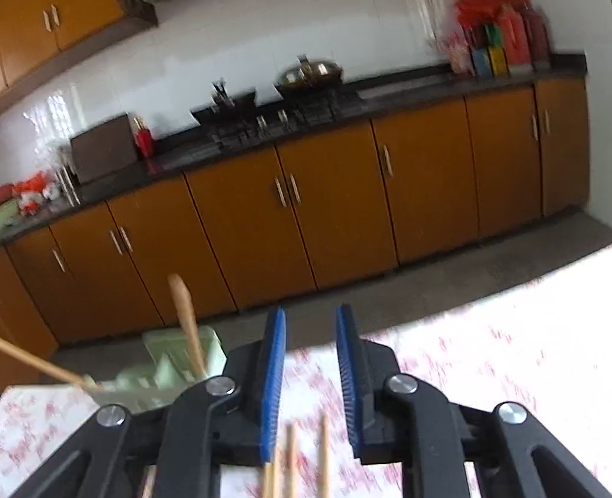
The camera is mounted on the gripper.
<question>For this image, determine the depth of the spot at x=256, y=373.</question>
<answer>Maybe 8.8cm.</answer>
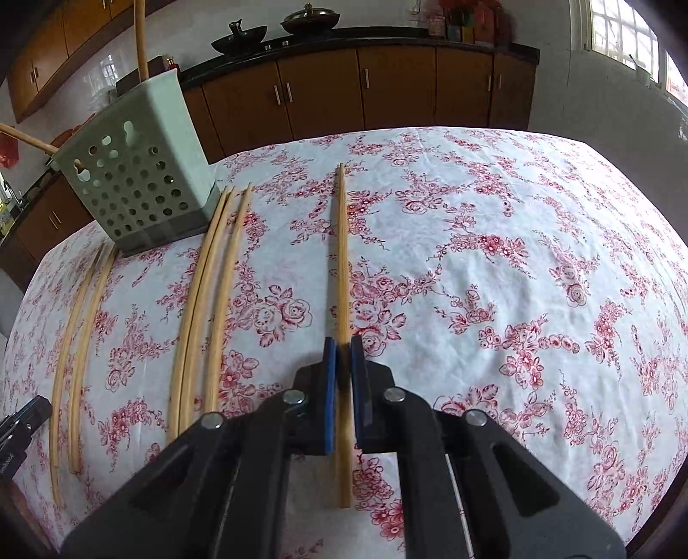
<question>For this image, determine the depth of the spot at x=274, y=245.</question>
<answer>Maybe 18.4cm.</answer>
